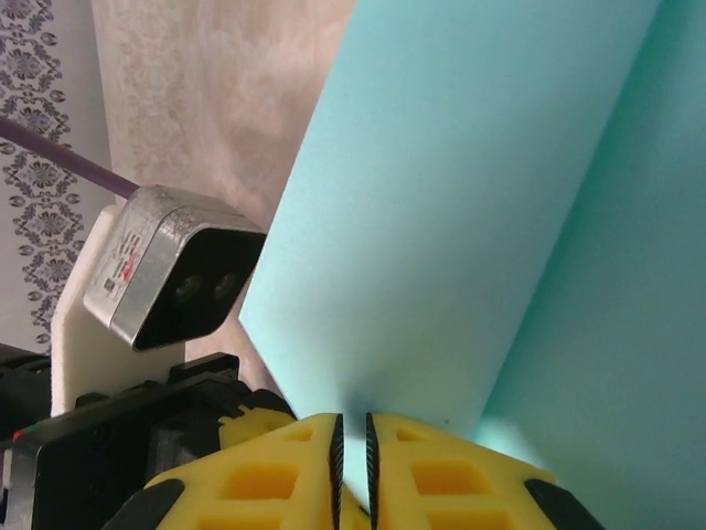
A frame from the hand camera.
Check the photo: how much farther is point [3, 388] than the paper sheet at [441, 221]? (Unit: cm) 6.5cm
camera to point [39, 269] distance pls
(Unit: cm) 53.5cm
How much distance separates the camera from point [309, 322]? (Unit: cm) 9.8cm
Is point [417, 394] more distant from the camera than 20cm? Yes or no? no
